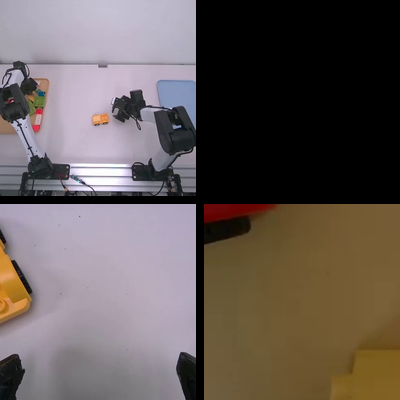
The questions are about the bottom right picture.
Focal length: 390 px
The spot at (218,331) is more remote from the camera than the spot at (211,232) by 27 millimeters.
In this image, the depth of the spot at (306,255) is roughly 87 millimeters.
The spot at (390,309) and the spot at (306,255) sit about 22 millimeters from each other.
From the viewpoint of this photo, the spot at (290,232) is 86 millimeters away.
